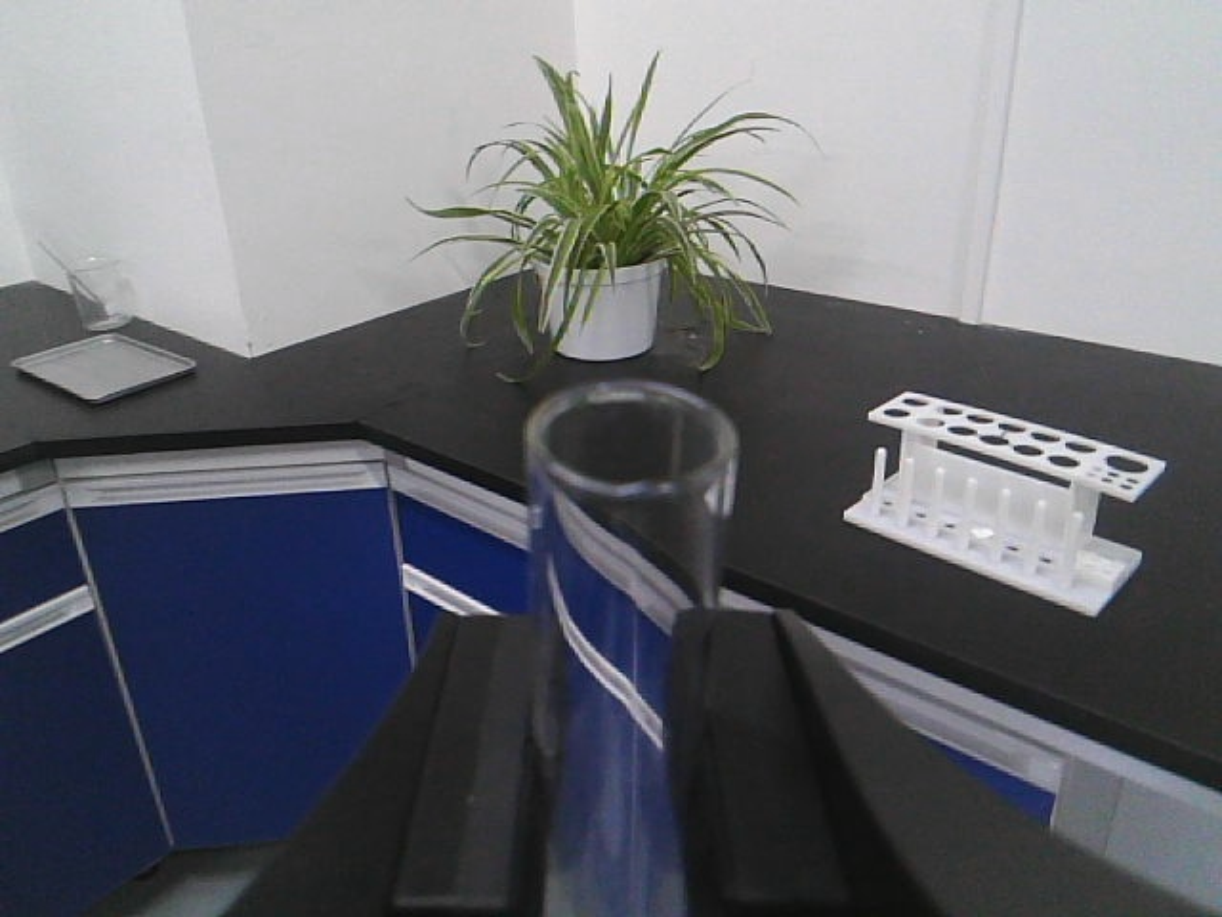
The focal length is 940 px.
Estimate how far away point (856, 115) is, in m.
1.344
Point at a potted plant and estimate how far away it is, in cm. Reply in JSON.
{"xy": [604, 214], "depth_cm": 114.0}
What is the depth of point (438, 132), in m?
1.439
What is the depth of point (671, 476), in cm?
9.4
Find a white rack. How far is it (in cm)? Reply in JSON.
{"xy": [990, 491], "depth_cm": 78.6}
